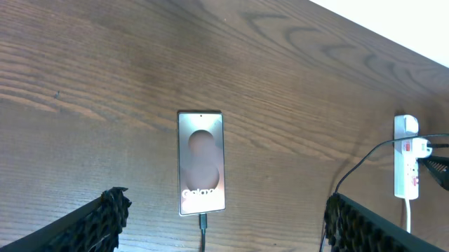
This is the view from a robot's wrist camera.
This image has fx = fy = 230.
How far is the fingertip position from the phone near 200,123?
0.288m
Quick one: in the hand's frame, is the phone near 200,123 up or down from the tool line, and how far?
0.090m down
